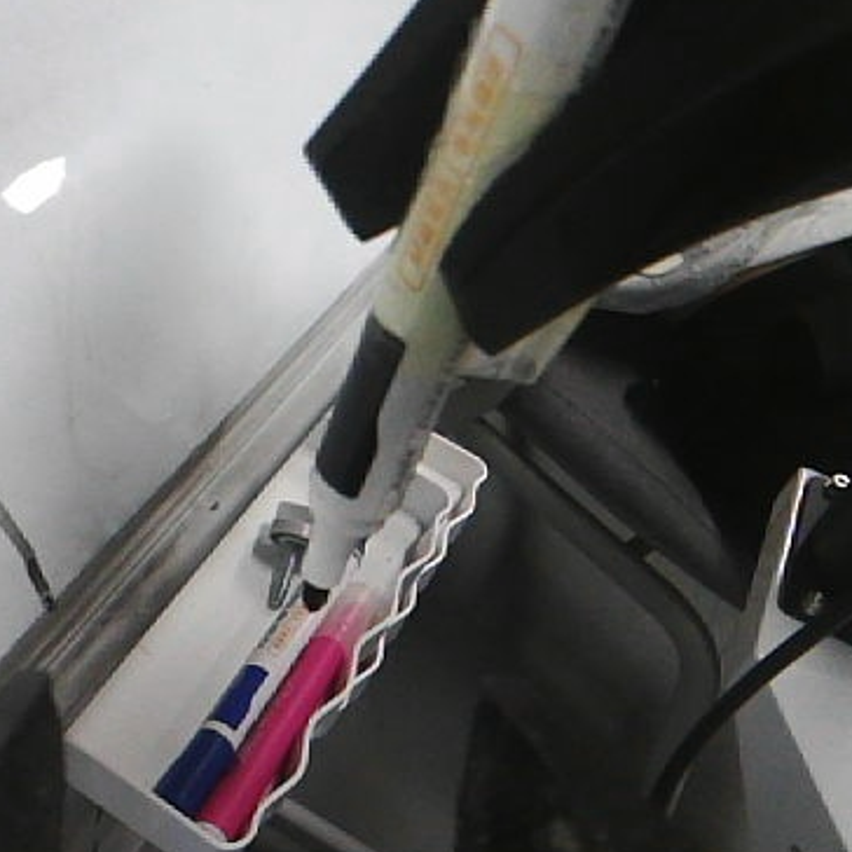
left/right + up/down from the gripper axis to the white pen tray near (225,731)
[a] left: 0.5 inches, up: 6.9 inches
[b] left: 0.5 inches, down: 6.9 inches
b

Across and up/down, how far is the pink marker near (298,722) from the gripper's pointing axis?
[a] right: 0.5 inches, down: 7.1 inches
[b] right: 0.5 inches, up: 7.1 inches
a

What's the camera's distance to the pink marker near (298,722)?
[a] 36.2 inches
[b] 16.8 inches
b

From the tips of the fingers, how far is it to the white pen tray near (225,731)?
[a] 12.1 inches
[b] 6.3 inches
a

